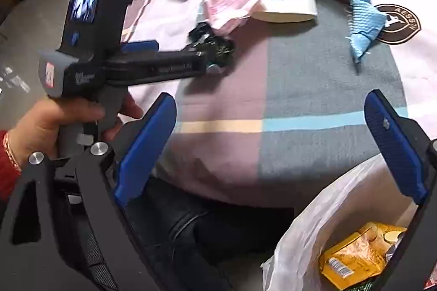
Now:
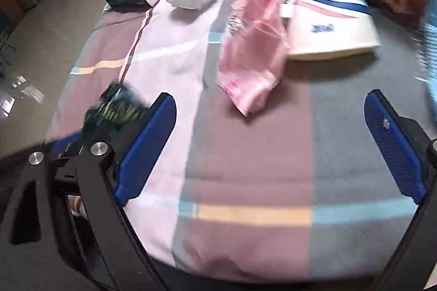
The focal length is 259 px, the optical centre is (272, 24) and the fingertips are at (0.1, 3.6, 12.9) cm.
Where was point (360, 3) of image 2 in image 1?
out of view
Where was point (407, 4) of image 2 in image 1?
out of view
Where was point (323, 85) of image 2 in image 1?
[278, 38]
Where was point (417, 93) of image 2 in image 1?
[344, 47]
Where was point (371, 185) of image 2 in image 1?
[305, 104]
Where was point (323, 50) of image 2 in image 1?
[276, 12]
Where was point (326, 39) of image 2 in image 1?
[279, 5]
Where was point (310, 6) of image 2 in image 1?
out of view
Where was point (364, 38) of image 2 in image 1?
[306, 7]
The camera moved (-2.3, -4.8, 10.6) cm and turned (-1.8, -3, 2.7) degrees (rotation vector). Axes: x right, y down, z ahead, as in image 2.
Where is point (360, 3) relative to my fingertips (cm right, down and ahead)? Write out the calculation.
In image 1: out of view, so can't triangulate
Depth ≈ 23.7 cm
Right of the camera ≈ 8.4 cm
Down from the camera ≈ -2.0 cm
From the fingertips = (right, down, depth) − fingertips = (8.4, -2.0, 23.7) − (0.1, 3.6, 12.9) = (8.3, -5.6, 10.8) cm
Is that point where the fingertips would close? no
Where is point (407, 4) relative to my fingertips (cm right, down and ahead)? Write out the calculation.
In image 1: out of view, so can't triangulate
Depth ≈ 22.1 cm
Right of the camera ≈ 12.7 cm
Down from the camera ≈ -1.9 cm
From the fingertips = (right, down, depth) − fingertips = (12.7, -1.9, 22.1) − (0.1, 3.6, 12.9) = (12.6, -5.5, 9.2) cm
Is that point where the fingertips would close? no
